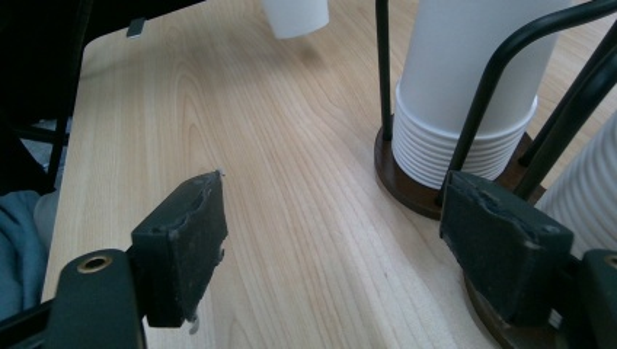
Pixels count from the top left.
Query: distance camera point (x=287, y=130)
Report lengths in inches. Tell me briefly.
Result: It's 10.8 inches away.
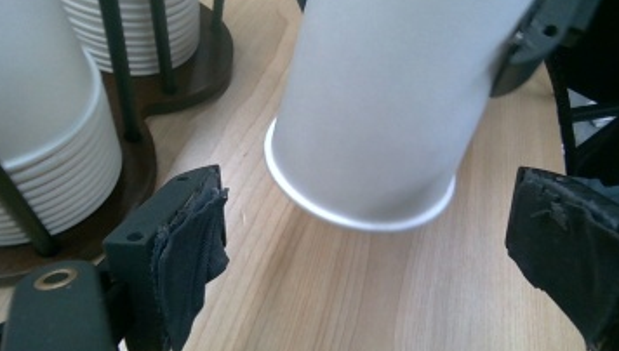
Query: distance camera point (x=484, y=202)
Report lengths in inches. Tell me briefly.
Result: It's 9.6 inches away.
